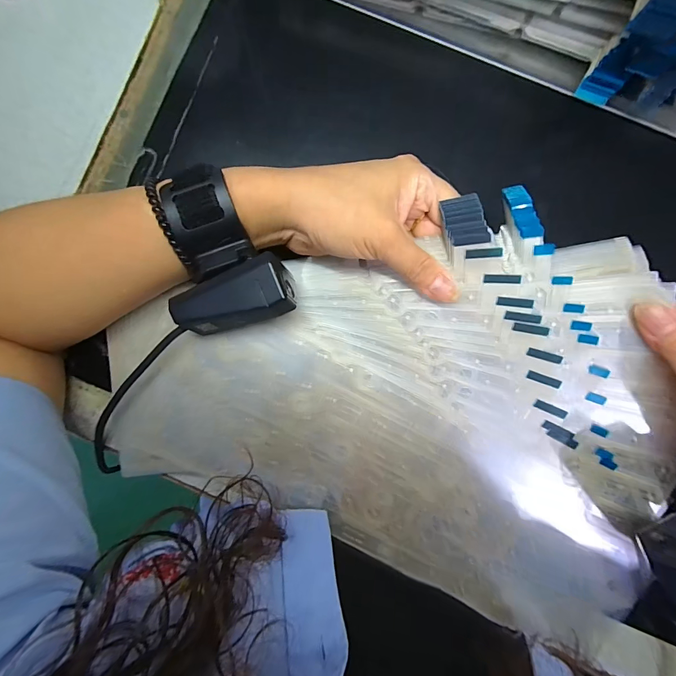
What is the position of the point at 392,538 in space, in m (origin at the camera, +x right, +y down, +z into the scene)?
(0.038, 0.136, 0.245)

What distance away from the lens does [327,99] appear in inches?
9.76

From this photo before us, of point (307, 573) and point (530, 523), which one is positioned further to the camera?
point (530, 523)

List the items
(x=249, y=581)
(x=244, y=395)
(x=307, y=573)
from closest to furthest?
(x=249, y=581) → (x=307, y=573) → (x=244, y=395)

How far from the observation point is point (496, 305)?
214 millimetres

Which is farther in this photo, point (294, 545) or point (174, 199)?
point (294, 545)

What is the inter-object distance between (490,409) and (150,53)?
0.351 meters

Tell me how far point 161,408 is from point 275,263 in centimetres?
13.2

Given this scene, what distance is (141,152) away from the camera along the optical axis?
248 mm

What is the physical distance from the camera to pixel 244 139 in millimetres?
245

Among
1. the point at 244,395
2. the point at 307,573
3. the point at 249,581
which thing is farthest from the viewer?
the point at 244,395

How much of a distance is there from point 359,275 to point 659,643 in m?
0.326

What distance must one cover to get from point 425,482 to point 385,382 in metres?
0.075

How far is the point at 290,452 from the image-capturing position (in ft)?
0.789

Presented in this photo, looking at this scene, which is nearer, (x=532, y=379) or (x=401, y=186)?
(x=401, y=186)

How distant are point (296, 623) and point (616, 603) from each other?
222 mm

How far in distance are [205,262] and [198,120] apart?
0.127 metres

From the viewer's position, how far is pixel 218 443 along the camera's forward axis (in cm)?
23.7

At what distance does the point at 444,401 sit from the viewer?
0.233 m

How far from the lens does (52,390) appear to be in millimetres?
223

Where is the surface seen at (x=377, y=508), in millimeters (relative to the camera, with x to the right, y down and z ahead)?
(27, 116, 243)

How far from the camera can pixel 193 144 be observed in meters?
0.248

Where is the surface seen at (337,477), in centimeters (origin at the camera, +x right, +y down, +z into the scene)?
(-0.1, 9.5, 24.1)
